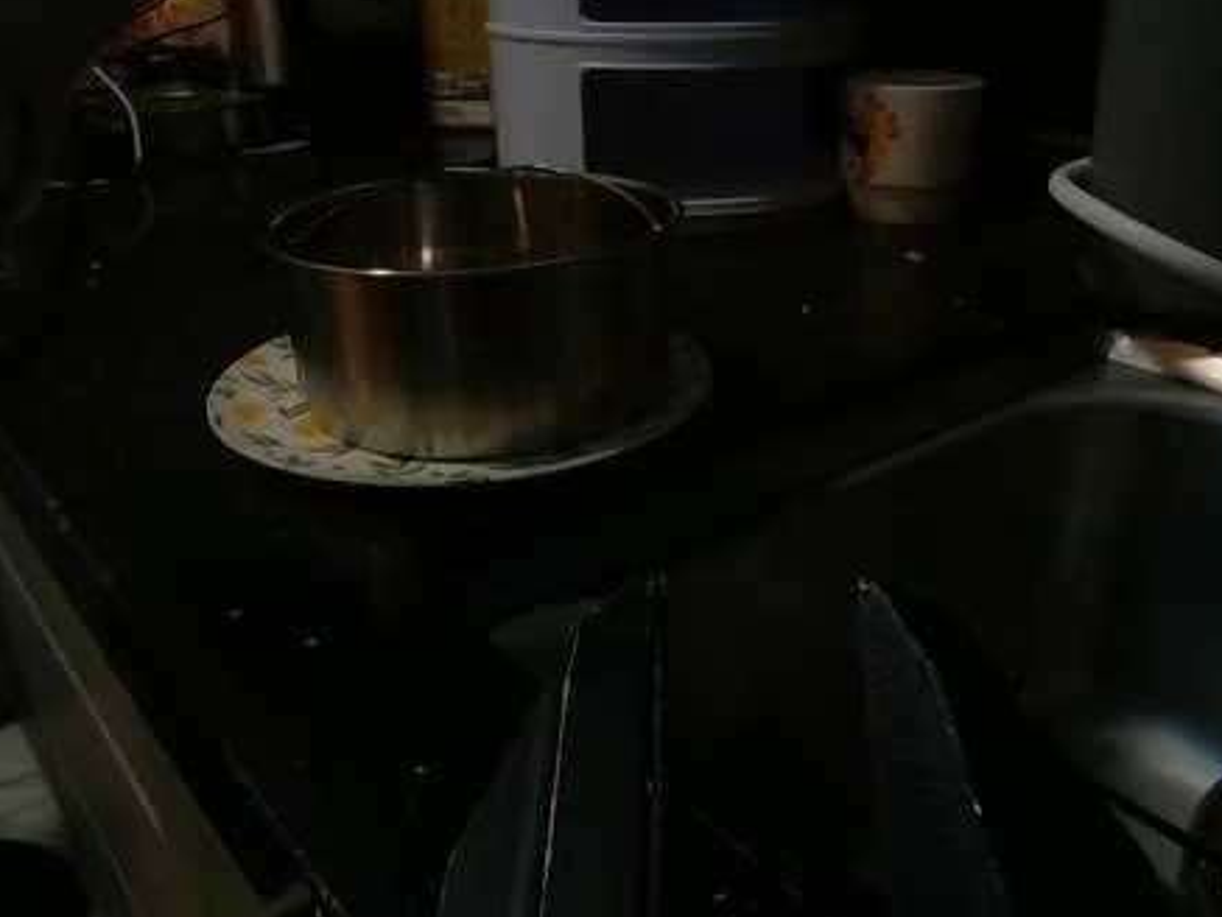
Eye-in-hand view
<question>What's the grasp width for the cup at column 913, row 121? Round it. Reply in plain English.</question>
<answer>About 3 in.</answer>
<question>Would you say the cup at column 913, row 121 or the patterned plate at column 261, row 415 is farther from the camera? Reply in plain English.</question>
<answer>The cup, I'd say.</answer>
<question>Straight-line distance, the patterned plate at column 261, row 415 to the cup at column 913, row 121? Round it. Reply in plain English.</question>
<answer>Estimated: 17 in.</answer>
